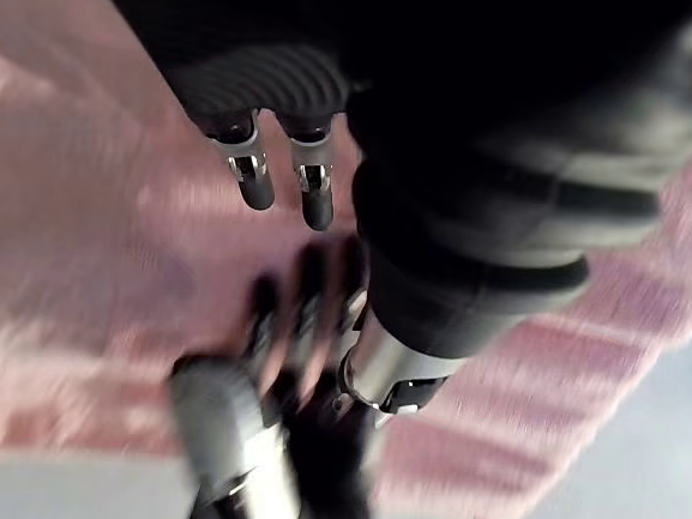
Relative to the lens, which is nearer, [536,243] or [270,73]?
[536,243]

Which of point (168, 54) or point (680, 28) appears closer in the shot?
point (680, 28)

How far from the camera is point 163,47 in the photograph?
0.241 ft

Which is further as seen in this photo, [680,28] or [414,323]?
[414,323]

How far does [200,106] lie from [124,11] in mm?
25

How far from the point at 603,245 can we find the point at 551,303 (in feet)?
0.04

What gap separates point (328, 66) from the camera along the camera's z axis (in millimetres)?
78

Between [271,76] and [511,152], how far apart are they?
56 mm

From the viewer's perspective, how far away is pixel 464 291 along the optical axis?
62mm

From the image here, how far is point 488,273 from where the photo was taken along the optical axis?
59 millimetres

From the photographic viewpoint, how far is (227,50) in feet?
0.25

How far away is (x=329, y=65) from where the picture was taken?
0.257 feet

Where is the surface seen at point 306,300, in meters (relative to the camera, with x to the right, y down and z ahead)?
(-0.019, 0.020, 0.175)

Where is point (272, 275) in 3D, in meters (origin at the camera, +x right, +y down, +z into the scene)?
(-0.035, 0.008, 0.176)

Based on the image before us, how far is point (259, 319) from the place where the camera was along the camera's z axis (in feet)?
0.57

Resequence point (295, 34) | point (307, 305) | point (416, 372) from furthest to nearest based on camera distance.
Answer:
point (307, 305) > point (416, 372) > point (295, 34)

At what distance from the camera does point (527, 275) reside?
0.196 feet

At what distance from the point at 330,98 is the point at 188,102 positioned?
0.112 feet

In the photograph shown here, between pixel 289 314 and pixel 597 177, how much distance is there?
0.456 feet

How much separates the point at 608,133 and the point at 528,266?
22mm

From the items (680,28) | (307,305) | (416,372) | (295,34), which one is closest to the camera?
(680,28)

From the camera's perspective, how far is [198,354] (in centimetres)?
13.1

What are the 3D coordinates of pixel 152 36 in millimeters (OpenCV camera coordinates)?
(-36, -42, 71)
